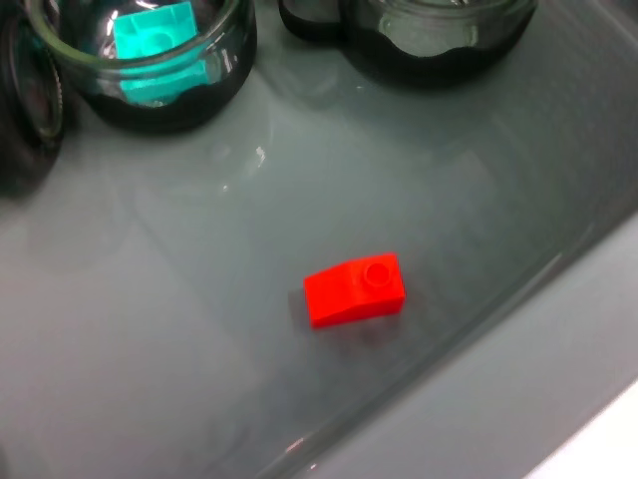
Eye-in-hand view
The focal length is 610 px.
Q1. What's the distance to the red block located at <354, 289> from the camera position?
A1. 193 millimetres.

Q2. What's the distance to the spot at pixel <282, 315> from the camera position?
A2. 214 millimetres.

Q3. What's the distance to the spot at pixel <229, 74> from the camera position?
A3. 225 millimetres.

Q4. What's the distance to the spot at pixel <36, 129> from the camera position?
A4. 207 millimetres.

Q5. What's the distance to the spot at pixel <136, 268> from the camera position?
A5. 223 millimetres.

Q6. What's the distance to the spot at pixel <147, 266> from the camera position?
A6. 223 millimetres.

